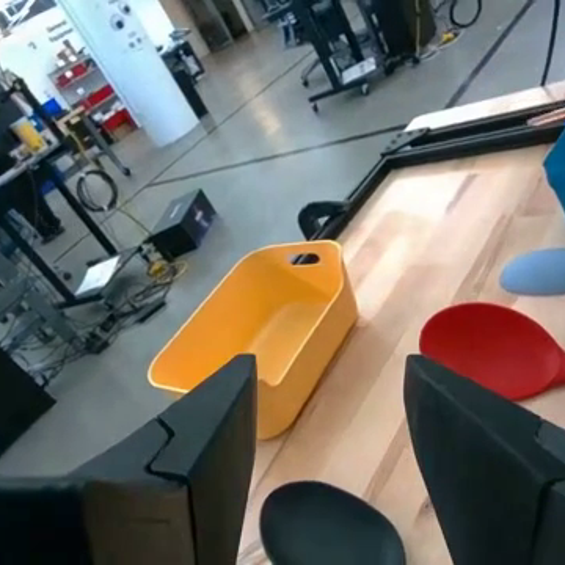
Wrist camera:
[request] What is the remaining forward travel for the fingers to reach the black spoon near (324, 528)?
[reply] Looks like 15.5 centimetres.
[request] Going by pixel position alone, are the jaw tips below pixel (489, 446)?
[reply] No.
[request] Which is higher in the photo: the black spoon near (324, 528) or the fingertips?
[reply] The fingertips are higher in the photo.
